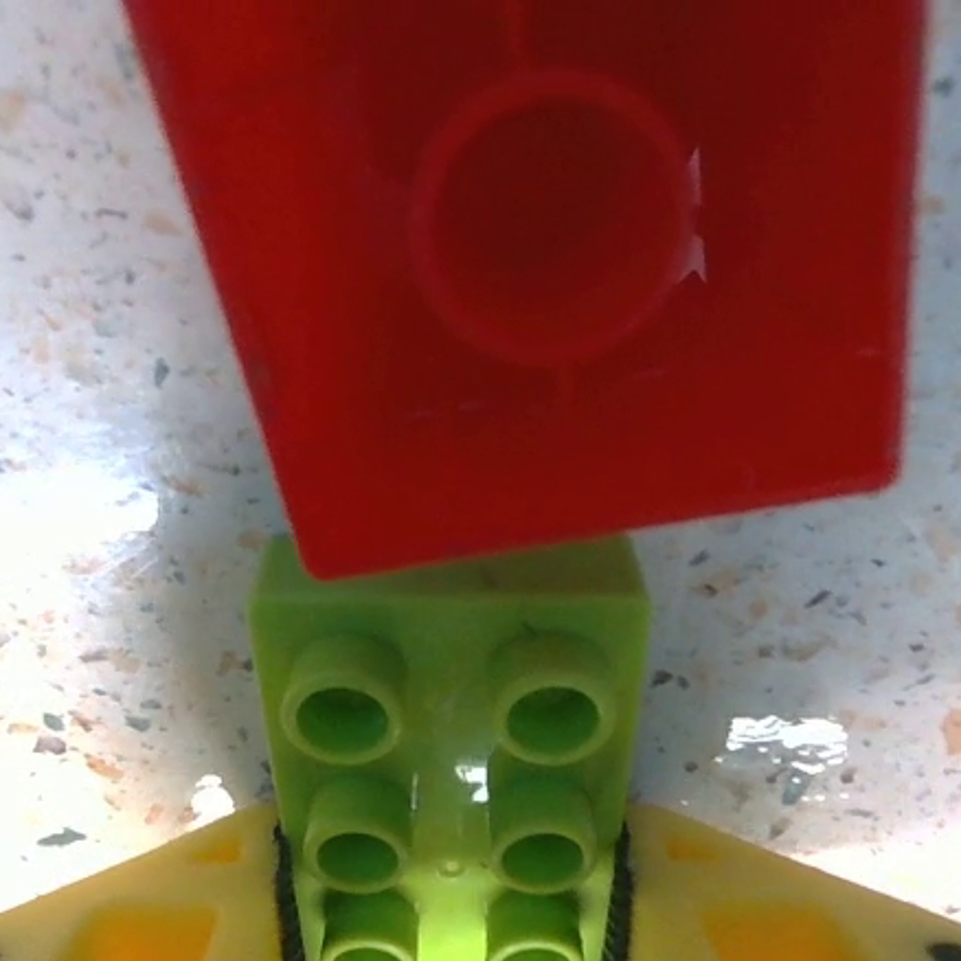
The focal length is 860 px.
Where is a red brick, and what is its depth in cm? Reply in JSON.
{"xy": [527, 264], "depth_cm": 3.9}
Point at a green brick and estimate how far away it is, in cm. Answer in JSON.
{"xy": [450, 661], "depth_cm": 6.8}
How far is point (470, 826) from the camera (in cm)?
7.7
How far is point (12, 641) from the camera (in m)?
0.080
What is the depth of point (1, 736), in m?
0.087
